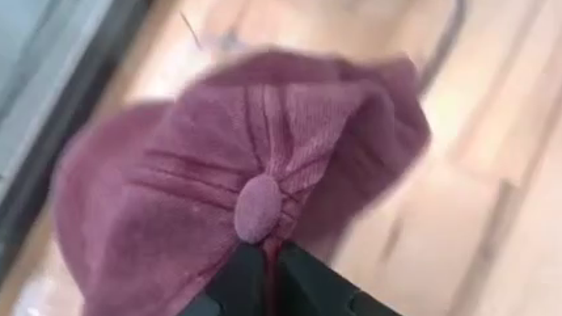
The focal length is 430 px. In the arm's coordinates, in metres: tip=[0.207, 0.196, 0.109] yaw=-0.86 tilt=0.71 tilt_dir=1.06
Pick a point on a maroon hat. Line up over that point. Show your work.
Maroon hat: pixel (239, 210)
Going straight down, the gripper lands at: (318, 292)
Offset right in the picture ≈ -0.004 m
Offset up in the picture ≈ 0.010 m
Picture right, in the arm's axes = (cos(yaw), sin(yaw)) = (cos(-0.86), sin(-0.86)) = (0.652, -0.758)
Picture up, in the arm's axes = (-sin(yaw), cos(yaw)) = (0.758, 0.652)
Move = offset right · picture right + offset up · picture up = -0.004 · (0.652, -0.758) + 0.010 · (0.758, 0.652) = (0.005, 0.010) m
Goal = tip + move = (0.207, 0.196) + (0.005, 0.010) = (0.212, 0.206) m
Distance to move = √(0.005² + 0.010²) = 0.011 m
Lined up before the move (within 0.02 m)? 0.011 < 0.02, so yes
